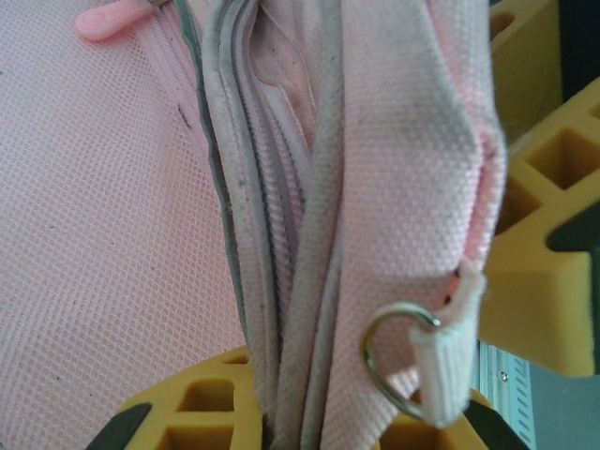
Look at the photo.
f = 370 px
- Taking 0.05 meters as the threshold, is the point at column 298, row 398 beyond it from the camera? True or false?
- True
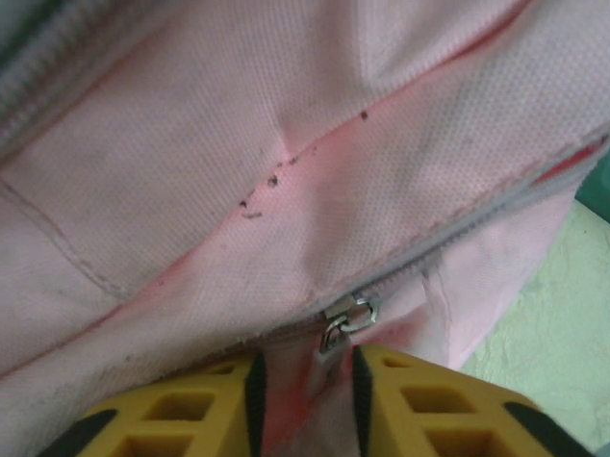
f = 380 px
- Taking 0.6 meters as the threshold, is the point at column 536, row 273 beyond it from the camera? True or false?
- False
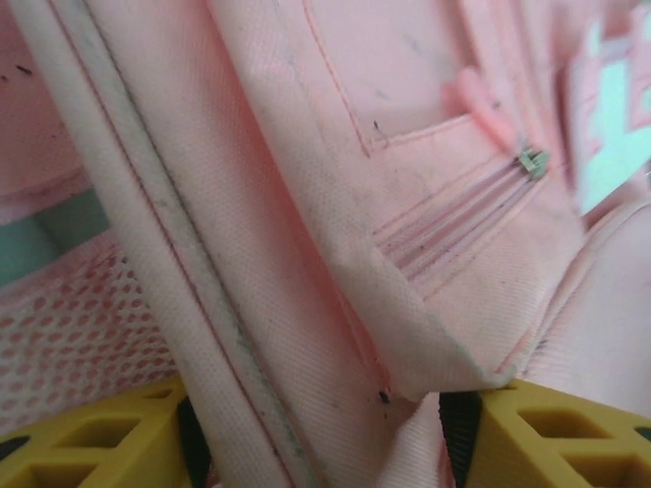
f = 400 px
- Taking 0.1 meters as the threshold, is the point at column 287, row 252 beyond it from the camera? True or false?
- False
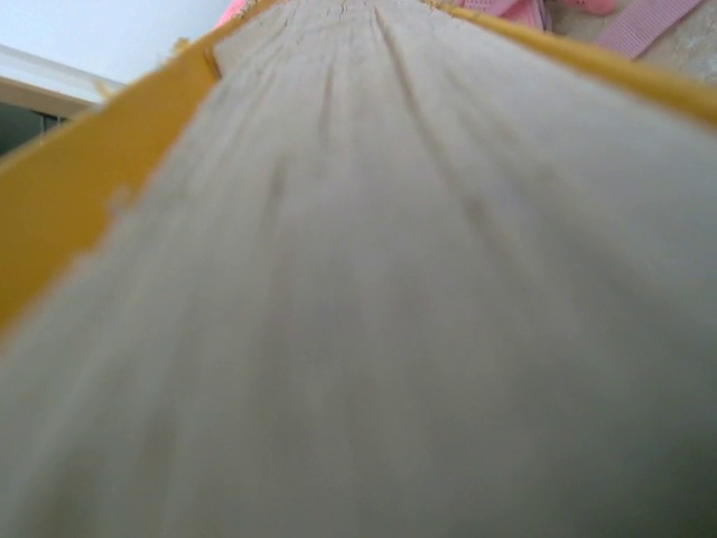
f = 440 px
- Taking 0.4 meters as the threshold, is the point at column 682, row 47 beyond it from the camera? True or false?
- False
